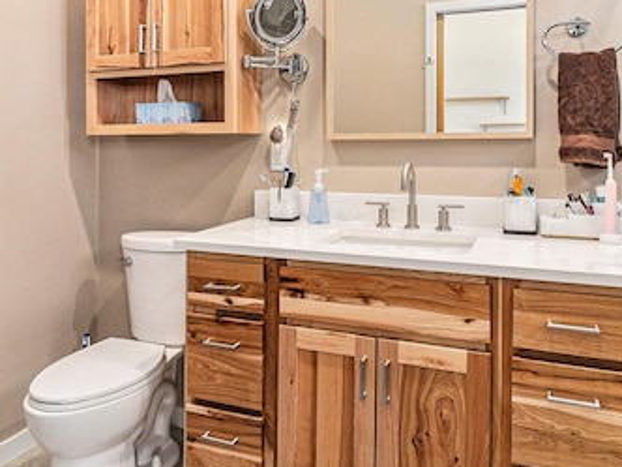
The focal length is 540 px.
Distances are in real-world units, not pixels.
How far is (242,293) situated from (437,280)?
0.55 metres

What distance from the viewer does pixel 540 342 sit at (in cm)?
128

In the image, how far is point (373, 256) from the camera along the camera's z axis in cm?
138

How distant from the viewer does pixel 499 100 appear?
175cm

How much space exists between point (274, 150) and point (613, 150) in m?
1.13

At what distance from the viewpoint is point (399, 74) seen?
6.10 ft

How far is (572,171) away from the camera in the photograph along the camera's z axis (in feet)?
5.66

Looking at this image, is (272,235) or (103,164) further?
(103,164)

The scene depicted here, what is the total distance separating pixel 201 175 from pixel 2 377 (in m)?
1.05

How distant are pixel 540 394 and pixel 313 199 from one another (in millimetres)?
957

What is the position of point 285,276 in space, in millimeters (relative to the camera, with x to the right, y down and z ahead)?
(-72, 111, 1511)

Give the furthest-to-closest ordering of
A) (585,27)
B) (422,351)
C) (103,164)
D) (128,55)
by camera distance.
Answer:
(103,164) → (128,55) → (585,27) → (422,351)

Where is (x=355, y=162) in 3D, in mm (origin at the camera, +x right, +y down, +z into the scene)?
(160, -269, 1983)

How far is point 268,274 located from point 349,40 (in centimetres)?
93

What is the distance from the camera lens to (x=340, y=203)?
2000 millimetres

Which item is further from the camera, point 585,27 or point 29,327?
point 29,327

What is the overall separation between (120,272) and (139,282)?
1.30ft

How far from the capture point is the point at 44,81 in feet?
6.82

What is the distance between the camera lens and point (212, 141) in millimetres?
2188

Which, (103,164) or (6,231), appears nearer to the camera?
(6,231)

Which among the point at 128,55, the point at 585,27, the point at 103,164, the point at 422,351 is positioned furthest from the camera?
the point at 103,164

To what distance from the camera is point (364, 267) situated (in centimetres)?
142

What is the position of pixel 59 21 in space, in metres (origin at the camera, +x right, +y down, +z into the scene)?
(-1.03, -0.87, 2.11)
